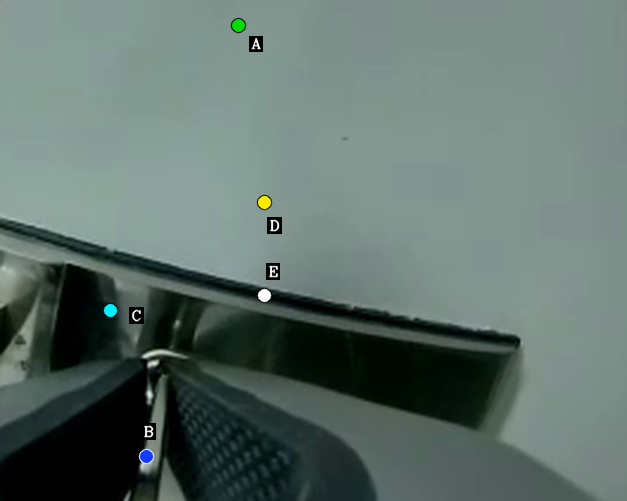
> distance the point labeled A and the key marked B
0.143 meters.
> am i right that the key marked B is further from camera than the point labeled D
No.
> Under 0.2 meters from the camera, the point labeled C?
Yes.
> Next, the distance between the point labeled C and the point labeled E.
0.051 meters.
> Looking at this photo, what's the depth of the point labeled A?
0.108 meters.
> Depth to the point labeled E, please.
0.122 meters.
